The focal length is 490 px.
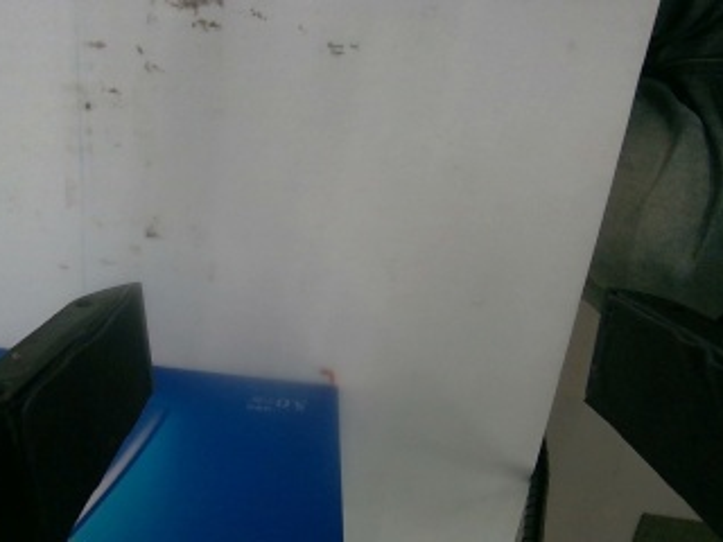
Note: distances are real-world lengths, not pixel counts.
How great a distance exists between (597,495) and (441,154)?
1174mm

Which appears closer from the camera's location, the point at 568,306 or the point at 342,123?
the point at 342,123

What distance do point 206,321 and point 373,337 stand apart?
0.336ft

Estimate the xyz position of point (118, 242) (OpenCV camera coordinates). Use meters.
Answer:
(-0.142, -0.016, 0.275)

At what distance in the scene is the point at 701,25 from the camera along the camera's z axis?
1.286 feet

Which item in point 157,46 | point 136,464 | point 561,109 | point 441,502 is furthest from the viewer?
point 441,502

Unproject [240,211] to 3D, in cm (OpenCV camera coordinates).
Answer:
(-6.9, -3.4, 27.5)

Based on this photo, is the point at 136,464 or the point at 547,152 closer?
the point at 136,464

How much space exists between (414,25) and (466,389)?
21.5 centimetres

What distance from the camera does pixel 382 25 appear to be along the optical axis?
0.837ft

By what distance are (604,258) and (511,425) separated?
171 mm

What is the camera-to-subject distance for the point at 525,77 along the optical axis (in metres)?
0.268

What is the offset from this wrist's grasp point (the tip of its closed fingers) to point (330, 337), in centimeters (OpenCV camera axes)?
(-1.9, 3.3, 18.7)

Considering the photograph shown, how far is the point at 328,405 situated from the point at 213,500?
0.094m

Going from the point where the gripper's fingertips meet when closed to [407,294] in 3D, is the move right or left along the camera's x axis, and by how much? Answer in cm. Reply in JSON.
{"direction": "right", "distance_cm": 2.7}

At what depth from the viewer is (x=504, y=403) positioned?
1.059 ft

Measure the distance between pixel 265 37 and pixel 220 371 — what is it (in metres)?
0.196

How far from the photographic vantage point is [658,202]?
0.392 metres

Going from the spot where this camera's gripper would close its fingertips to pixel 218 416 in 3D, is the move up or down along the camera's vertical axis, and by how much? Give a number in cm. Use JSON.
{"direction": "down", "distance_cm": 7.2}

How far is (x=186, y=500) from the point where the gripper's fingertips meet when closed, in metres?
0.149

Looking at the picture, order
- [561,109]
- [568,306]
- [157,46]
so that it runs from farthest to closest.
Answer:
[568,306]
[561,109]
[157,46]

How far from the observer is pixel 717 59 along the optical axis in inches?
15.12

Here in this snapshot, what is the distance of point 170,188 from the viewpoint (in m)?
0.268

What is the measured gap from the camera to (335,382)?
310mm

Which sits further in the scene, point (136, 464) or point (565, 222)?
point (565, 222)

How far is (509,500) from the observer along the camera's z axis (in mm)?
345

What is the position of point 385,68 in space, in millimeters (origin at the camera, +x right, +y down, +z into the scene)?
(12, -107, 261)
